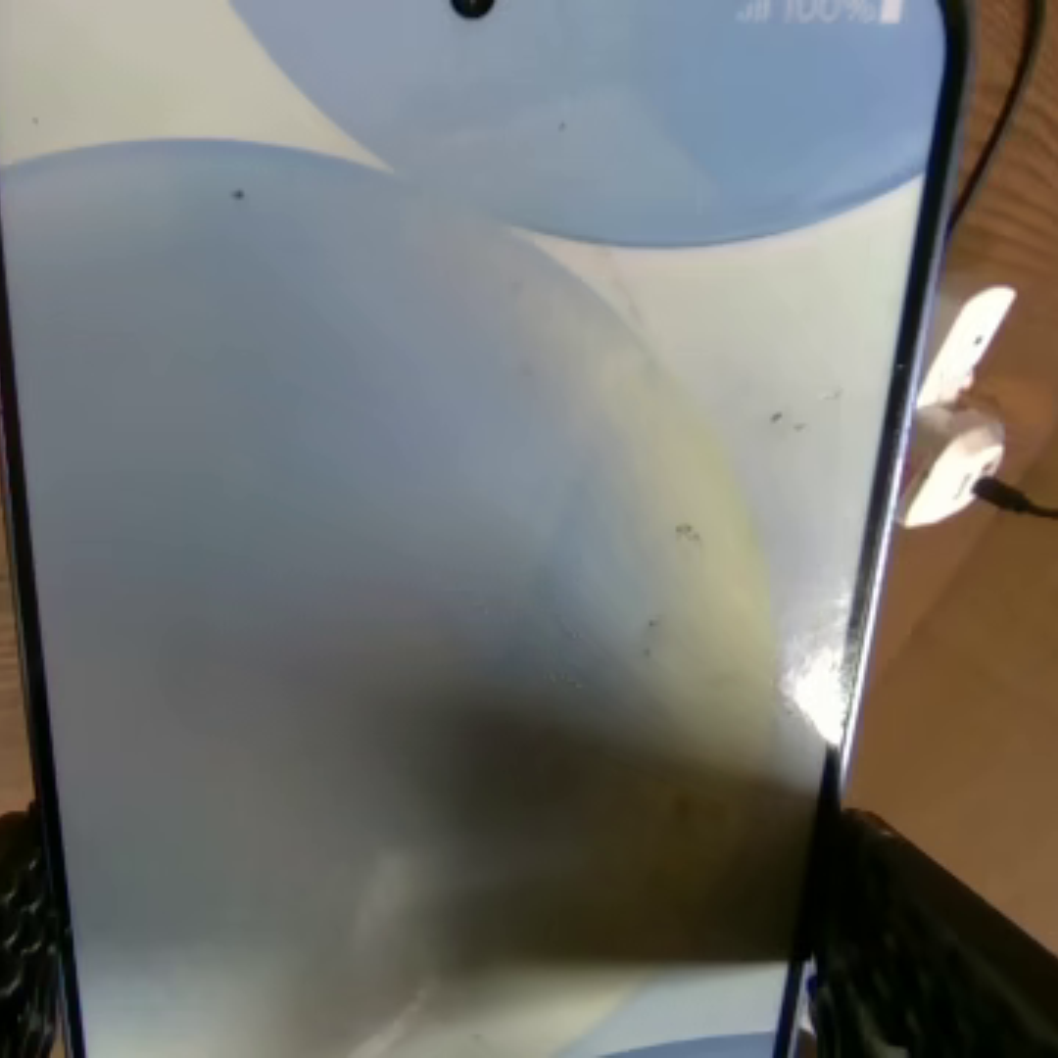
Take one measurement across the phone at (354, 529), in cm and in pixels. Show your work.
True size ≈ 7.4 cm
Endpoints: (10, 529), (886, 529)
Size in the image = 886 − 10 = 876 px
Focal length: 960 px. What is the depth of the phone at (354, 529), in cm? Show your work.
Depth = focal length × true size / size in the image = 960 × 7.4 / 876 = 8.1 cm
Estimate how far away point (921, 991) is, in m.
0.070
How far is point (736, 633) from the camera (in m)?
0.083
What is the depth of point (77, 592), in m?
0.082
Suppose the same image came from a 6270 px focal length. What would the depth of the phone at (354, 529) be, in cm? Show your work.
Depth = focal length × true size / size in the image = 6270 × 7.4 / 876 = 53.0 cm
